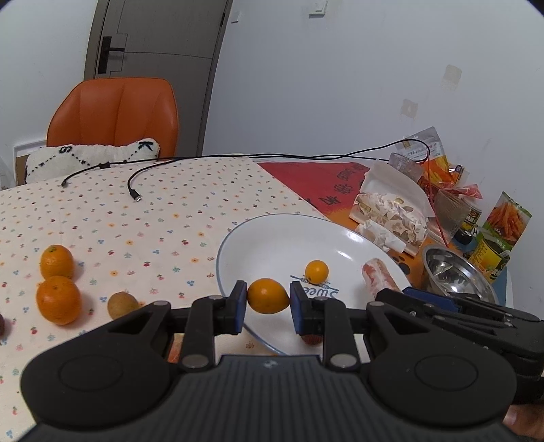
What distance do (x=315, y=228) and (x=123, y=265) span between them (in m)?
0.231

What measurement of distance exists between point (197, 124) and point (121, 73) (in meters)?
0.691

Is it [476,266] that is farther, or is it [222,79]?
[222,79]

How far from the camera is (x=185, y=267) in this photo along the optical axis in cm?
25.5

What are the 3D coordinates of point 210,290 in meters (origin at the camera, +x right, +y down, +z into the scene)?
(-0.058, 0.061, 0.238)

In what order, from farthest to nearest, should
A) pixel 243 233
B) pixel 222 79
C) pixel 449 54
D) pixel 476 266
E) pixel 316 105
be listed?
pixel 222 79 > pixel 316 105 > pixel 449 54 > pixel 476 266 > pixel 243 233

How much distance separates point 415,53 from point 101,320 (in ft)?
3.278

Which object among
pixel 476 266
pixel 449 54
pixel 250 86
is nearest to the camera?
pixel 476 266

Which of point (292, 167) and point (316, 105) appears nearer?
point (292, 167)

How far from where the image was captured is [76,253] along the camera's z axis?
0.221 meters

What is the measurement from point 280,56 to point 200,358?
1.317m

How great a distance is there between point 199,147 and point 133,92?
44.48 inches

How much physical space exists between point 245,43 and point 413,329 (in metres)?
1.610

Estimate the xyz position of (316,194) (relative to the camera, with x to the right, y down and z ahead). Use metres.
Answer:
(0.092, -0.065, 0.501)

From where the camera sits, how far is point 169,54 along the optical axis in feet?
4.078

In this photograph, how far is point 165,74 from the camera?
1.310 meters

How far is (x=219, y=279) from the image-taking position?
0.198 m

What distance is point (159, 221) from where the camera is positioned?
1.001 feet

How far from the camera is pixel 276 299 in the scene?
14.8cm

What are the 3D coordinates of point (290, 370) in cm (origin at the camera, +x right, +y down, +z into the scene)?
(0.5, 3.6, 5.6)

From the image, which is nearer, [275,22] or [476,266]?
[476,266]

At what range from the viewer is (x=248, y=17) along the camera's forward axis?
1.138 m

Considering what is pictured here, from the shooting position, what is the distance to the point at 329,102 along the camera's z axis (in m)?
0.912
